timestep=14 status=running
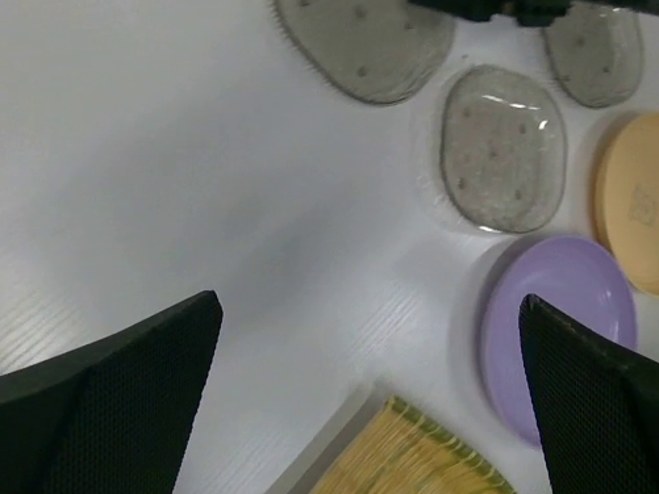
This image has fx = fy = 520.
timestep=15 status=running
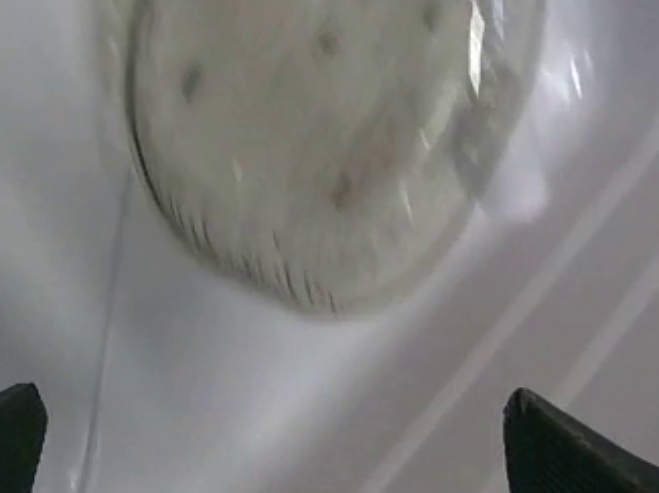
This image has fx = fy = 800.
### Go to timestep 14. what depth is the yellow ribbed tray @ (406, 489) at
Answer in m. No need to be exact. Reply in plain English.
The distance from the camera to the yellow ribbed tray @ (406, 489) is 0.40 m.

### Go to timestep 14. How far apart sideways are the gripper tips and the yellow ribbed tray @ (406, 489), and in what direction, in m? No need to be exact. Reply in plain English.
The horizontal offset in the image from the tool tip to the yellow ribbed tray @ (406, 489) is 0.02 m right.

